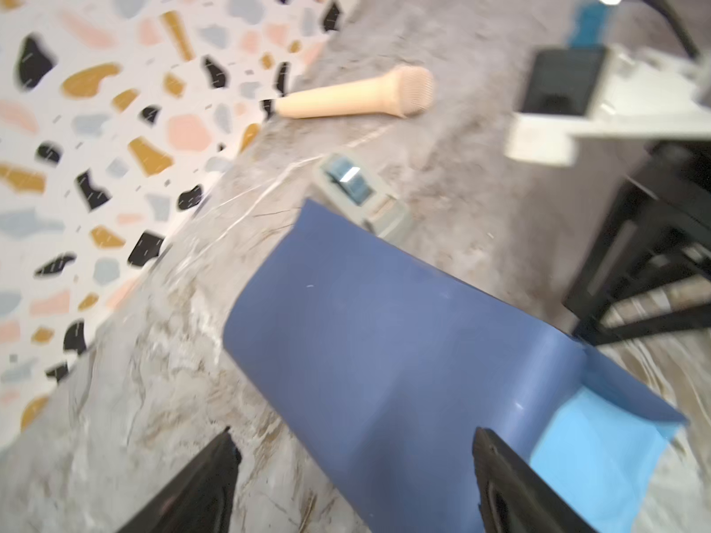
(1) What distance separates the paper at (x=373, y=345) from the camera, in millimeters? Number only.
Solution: 181
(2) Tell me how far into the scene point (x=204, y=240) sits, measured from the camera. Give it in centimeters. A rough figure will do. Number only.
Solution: 42
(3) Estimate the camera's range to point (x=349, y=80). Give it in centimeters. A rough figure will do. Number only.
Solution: 46
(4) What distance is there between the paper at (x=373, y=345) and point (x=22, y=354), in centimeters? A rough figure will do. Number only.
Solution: 50
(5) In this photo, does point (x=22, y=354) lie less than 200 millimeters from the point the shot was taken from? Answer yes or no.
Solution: No.
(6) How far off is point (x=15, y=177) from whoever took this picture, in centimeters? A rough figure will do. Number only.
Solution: 34
